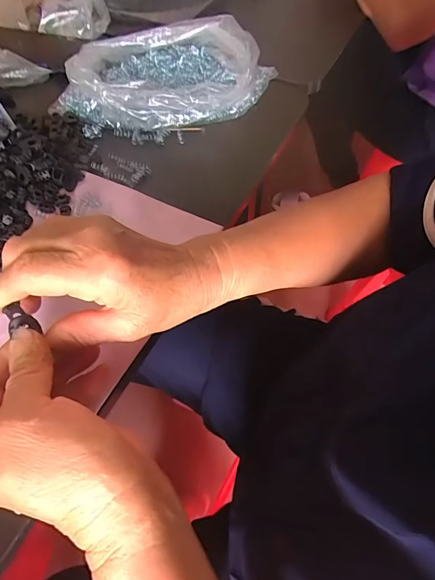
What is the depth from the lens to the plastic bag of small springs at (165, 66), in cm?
43.0
